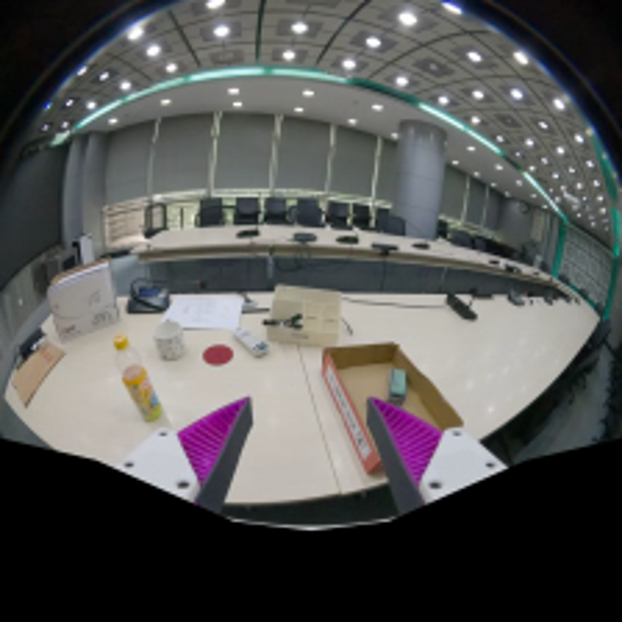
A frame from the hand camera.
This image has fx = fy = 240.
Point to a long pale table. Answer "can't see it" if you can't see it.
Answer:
x=279, y=417
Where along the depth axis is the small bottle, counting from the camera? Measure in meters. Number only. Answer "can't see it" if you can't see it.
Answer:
0.57
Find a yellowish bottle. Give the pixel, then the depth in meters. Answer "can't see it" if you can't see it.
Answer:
x=140, y=390, 0.37 meters
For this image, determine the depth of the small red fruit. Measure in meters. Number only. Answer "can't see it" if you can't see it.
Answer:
can't see it
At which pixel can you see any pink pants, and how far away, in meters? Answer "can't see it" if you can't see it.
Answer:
can't see it
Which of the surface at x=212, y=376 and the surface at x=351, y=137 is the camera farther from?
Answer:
surface at x=351, y=137
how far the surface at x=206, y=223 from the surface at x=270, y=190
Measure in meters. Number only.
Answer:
1.69
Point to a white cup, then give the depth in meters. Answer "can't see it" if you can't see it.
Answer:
x=170, y=340, 0.57 meters
